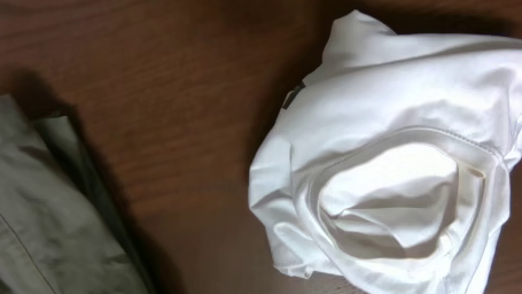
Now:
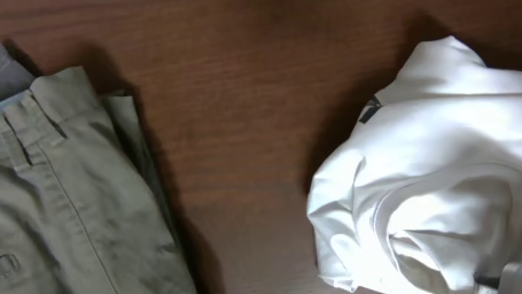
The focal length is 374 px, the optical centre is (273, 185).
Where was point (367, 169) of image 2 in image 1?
[298, 153]
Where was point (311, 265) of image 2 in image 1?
[266, 258]
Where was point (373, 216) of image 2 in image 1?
[307, 198]
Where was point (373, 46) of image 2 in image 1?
[297, 32]
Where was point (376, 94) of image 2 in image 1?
[304, 79]
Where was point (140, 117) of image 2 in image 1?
[80, 135]
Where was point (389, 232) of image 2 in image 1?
[329, 212]
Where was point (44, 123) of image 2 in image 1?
out of view
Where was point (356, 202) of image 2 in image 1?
[293, 187]
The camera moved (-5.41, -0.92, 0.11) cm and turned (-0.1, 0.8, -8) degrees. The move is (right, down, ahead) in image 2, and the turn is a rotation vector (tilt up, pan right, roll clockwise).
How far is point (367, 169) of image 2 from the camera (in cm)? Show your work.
Same point in image 1: (298, 153)
Lens distortion: small
Without the rotation = (298, 153) rotated by (0.1, -0.8, 8) degrees = (297, 156)
Disparity in x = 297 - 367 = -70 px
Pixels from centre = 297 - 273 = 24 px
Depth = (focal length × move right - pixels from centre × move ahead) / disparity = (374 × (-5.41) - 24 × 0.11) / (-70) = (-2023.34 - 2.64) / (-70) = -2025.98 / (-70) = 28.9 cm
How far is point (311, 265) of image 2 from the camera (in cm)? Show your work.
Same point in image 1: (266, 258)
Lens distortion: small
Without the rotation = (266, 258) rotated by (0.1, -0.8, 8) degrees = (251, 255)
Disparity in x = 251 - 311 = -60 px
Pixels from centre = 251 - 273 = -22 px
Depth = (focal length × move right - pixels from centre × move ahead) / disparity = (374 × (-5.41) - (-22) × 0.11) / (-60) = (-2023.34 - (-2.42)) / (-60) = -2020.92 / (-60) = 33.7 cm
